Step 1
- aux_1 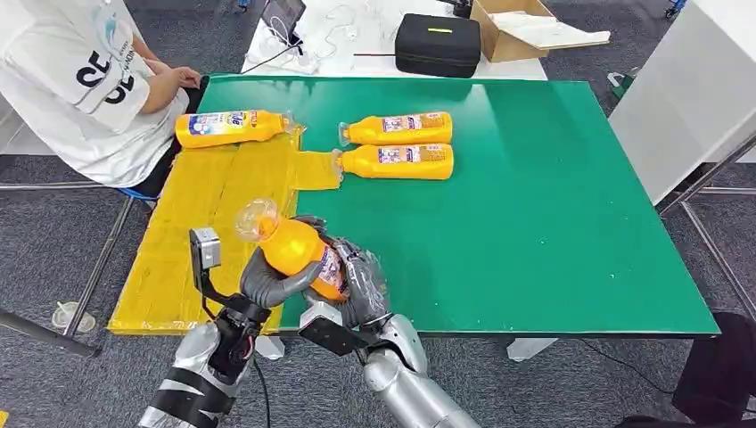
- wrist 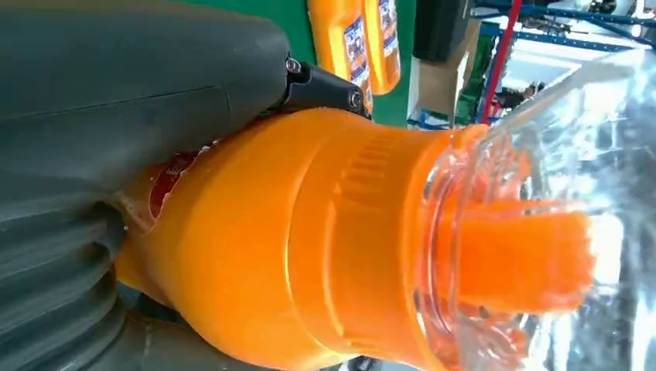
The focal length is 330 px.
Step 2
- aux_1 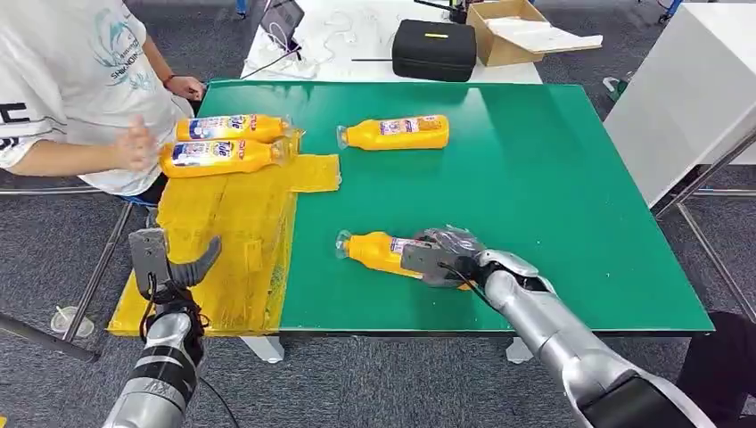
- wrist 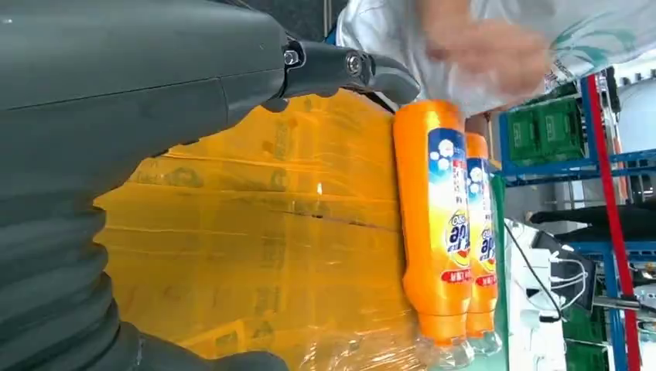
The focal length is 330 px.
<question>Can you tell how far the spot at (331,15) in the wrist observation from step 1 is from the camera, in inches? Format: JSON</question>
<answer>{"result_in": 16.7}</answer>
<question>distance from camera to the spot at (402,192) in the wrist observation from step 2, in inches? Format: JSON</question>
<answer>{"result_in": 15.1}</answer>
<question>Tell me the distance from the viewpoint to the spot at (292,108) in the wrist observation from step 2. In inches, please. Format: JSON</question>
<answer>{"result_in": 11.5}</answer>
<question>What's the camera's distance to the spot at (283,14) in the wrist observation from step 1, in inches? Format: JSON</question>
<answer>{"result_in": 15.4}</answer>
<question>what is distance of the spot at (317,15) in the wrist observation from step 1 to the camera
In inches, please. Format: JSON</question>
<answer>{"result_in": 16.6}</answer>
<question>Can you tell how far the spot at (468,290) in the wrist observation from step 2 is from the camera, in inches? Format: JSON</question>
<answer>{"result_in": 14.4}</answer>
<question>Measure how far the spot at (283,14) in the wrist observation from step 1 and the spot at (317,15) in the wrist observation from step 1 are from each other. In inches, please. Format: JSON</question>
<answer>{"result_in": 2.0}</answer>
